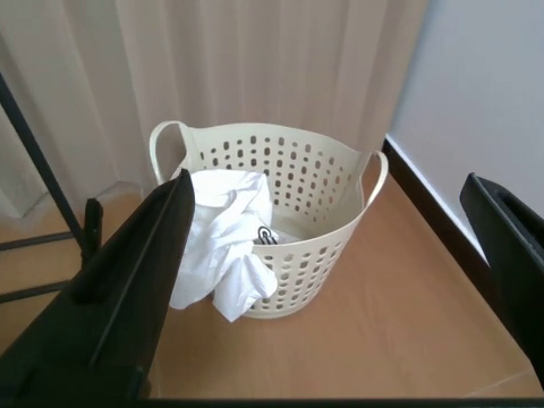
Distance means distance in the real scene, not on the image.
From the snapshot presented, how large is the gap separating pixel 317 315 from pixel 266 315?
13.1 cm

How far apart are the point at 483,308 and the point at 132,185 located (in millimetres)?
1047

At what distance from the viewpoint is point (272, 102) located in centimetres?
105.6

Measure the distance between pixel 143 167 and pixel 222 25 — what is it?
0.454m

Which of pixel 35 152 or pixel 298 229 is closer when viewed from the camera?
pixel 35 152

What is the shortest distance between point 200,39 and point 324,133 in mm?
498

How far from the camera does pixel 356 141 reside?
4.100ft

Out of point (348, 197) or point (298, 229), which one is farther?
point (298, 229)

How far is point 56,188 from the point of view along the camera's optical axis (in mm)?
800

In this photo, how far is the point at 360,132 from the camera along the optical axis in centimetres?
122.4

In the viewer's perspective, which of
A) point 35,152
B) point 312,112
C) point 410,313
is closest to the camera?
point 35,152

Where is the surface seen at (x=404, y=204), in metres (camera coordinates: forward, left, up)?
(1.160, -0.433, -0.004)

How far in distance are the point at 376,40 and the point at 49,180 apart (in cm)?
87.5

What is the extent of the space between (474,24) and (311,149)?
1.604ft

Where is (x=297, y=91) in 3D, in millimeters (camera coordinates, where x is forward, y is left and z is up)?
(1050, -77, 321)

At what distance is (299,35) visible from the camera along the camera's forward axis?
3.049ft

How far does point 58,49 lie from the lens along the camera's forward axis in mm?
848

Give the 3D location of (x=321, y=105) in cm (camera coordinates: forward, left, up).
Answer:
(110.6, -15.4, 29.6)

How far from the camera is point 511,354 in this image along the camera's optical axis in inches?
32.04

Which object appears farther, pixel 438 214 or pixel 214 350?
pixel 438 214

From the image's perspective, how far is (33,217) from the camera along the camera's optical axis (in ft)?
3.537

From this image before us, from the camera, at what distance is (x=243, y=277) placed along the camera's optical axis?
2.106 feet

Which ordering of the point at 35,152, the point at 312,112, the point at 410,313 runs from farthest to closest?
the point at 312,112 > the point at 410,313 > the point at 35,152
